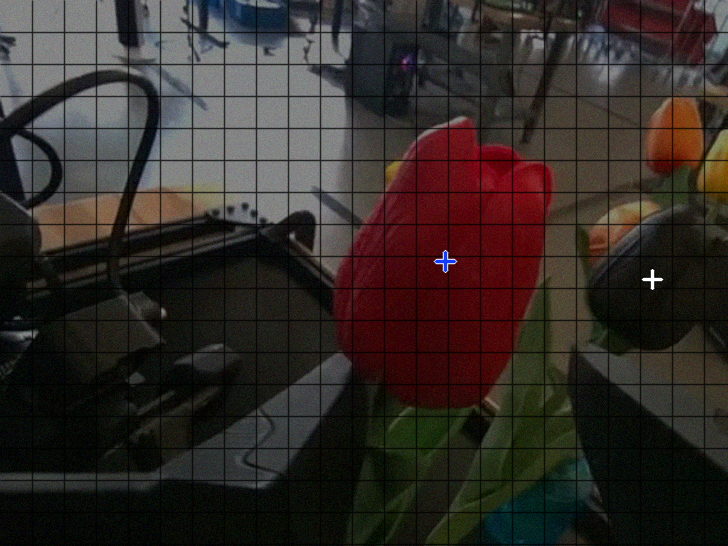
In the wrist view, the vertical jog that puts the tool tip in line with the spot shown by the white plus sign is 0.005 m up.
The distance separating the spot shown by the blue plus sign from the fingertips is 0.030 m.
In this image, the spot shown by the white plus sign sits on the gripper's right.
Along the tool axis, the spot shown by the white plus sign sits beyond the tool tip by 0.043 m.
